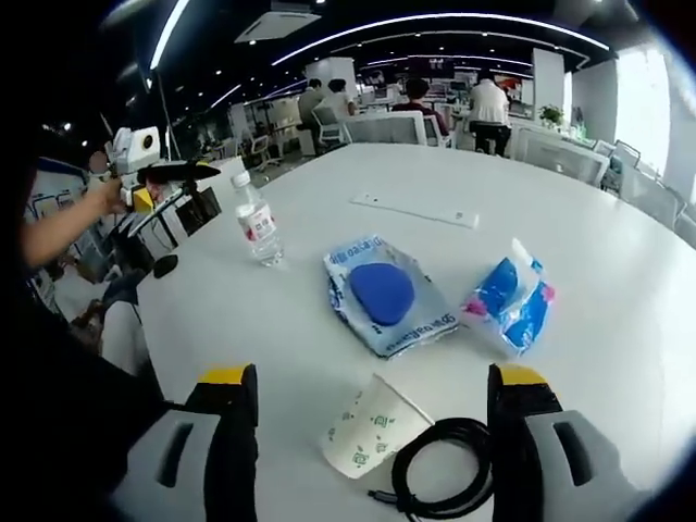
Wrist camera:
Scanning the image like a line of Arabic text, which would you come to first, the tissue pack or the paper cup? the tissue pack
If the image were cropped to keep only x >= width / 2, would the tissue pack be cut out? no
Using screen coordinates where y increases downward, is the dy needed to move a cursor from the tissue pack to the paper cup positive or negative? positive
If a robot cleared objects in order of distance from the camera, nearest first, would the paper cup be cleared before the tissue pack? yes
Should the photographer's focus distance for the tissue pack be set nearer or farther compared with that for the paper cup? farther
